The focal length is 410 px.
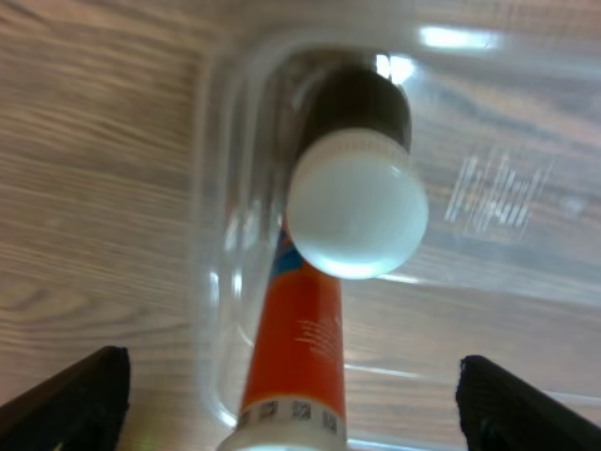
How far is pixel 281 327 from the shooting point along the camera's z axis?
11.4 cm

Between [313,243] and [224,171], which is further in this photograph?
[224,171]

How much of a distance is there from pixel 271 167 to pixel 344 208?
0.125m

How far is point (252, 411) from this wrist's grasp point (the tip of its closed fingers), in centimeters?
1.2

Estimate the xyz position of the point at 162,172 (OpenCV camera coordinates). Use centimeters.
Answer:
(-7.0, -2.7, 20.3)

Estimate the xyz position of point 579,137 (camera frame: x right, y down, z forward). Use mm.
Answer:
(128, -41, 187)

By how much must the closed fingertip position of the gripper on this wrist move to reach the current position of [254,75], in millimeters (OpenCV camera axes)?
(-18, -101, 86)

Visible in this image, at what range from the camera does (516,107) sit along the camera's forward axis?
18.3cm

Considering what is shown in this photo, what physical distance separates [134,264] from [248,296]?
0.220 ft

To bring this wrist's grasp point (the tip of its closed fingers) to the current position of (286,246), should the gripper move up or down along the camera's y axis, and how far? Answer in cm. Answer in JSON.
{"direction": "up", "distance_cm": 2.6}

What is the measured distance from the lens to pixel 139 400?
0.278 meters

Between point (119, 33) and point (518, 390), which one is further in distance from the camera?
point (119, 33)

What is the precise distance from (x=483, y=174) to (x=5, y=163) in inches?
9.45

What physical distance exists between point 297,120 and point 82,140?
0.107 meters

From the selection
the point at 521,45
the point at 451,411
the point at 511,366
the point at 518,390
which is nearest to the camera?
the point at 518,390

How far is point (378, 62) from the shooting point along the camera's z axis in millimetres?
177

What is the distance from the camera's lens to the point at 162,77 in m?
0.183

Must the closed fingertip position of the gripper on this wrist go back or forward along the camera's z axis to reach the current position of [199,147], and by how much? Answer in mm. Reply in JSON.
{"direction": "forward", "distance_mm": 102}

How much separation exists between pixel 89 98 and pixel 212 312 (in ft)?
0.432

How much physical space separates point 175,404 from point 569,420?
0.266 meters

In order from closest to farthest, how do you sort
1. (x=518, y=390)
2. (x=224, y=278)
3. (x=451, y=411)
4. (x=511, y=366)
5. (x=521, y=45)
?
1. (x=518, y=390)
2. (x=521, y=45)
3. (x=224, y=278)
4. (x=511, y=366)
5. (x=451, y=411)

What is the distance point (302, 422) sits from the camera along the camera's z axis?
0.275 feet

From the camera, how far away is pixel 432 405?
26.8 cm

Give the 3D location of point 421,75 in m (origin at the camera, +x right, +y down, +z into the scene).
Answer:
(0.053, -0.065, 0.179)

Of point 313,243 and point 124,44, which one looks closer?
point 313,243

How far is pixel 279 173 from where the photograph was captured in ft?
0.660

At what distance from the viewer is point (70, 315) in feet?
0.810
